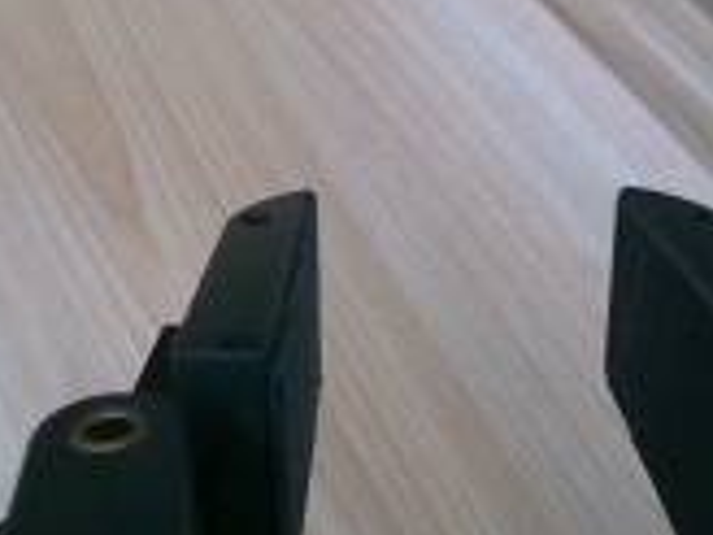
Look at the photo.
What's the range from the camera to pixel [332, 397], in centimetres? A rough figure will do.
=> 18 centimetres
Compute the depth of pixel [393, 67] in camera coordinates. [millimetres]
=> 202 millimetres
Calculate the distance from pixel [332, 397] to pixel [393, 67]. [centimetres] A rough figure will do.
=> 7 centimetres
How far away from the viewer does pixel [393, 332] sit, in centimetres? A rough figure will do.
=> 18 centimetres
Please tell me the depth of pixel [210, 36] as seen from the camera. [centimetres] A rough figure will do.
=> 21 centimetres
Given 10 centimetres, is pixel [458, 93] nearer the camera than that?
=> Nope
